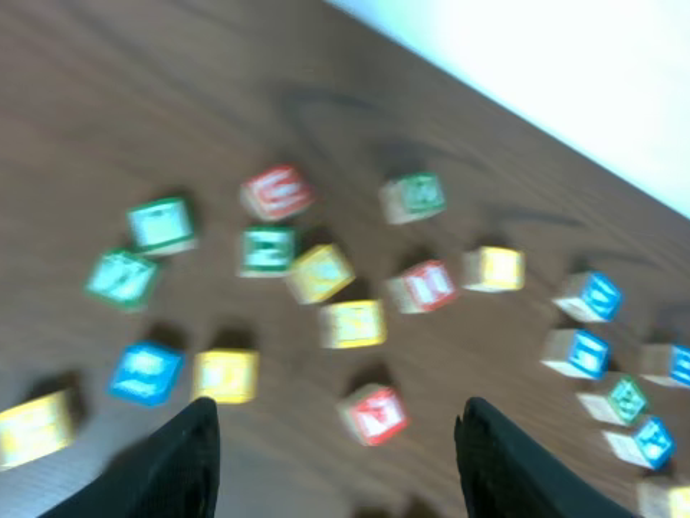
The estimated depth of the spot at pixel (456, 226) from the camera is 38.7 cm.
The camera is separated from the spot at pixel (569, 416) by 39.1 cm.
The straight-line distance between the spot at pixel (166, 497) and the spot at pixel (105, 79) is 33.3 cm.
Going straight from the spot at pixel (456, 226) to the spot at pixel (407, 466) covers 19.0 cm.
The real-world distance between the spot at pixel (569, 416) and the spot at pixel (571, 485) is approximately 37.9 cm.
